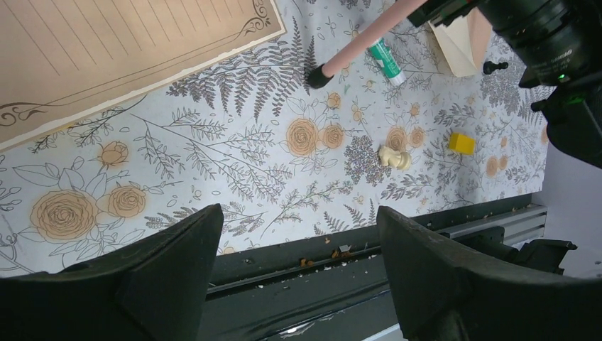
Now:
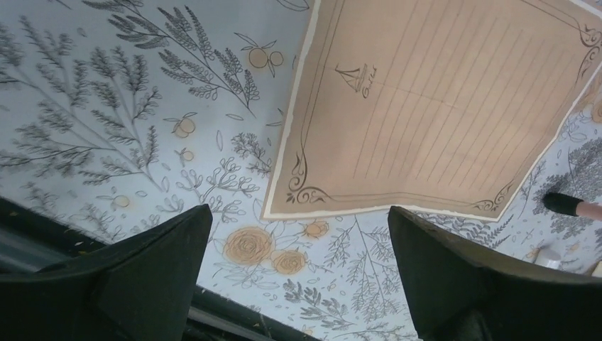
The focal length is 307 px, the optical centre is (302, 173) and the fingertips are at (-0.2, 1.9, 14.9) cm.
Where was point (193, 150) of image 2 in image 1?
out of view
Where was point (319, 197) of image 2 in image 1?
[30, 110]
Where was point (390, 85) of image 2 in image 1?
out of view
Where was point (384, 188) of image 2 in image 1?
[121, 70]
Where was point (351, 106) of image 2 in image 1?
out of view
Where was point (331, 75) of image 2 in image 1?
out of view
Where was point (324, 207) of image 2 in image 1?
[50, 117]
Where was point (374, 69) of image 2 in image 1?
out of view
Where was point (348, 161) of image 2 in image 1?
[30, 62]
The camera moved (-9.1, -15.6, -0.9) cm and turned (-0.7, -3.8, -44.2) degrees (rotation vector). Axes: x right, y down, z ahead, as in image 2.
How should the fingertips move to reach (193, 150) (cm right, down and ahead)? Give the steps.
Same point in image 1: out of view, so can't triangulate
Estimated depth: about 19.7 cm
Right of the camera = (x - centre x) * depth / focal length = (193 - 302) * 19.7 / 307 = -7.0 cm
Down from the camera = (y - centre y) * depth / focal length = (150 - 173) * 19.7 / 307 = -1.5 cm
Offset = (right, down, depth) - fingertips = (-7.0, -1.5, 19.7) - (-0.2, 1.9, 14.9) = (-6.8, -3.4, 4.8) cm
Between the fingers? no
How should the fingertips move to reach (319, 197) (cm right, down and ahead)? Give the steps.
Same point in image 1: (30, 110)
Lens distortion: small
Without the rotation = (30, 110) rotated by (0.7, 3.8, 44.2) degrees = (176, -49)
Disparity in y = -49 - 197 = -246 px
Pixels from centre = -49 - 173 = -222 px
Depth = (focal length * move down - pixels from centre * move ahead) / disparity = (307 * (-15.6) - (-222) * (-0.9)) / (-246) = (-4789.2 - 199.8) / (-246) = -4989 / (-246) = 20.3 cm
Right of the camera = (x - centre x) * depth / focal length = (319 - 302) * 20.3 / 307 = 1.1 cm
Down from the camera = (y - centre y) * depth / focal length = (197 - 173) * 20.3 / 307 = 1.6 cm
Offset = (right, down, depth) - fingertips = (1.1, 1.6, 20.3) - (-0.2, 1.9, 14.9) = (1.3, -0.3, 5.4) cm
Between the fingers? no
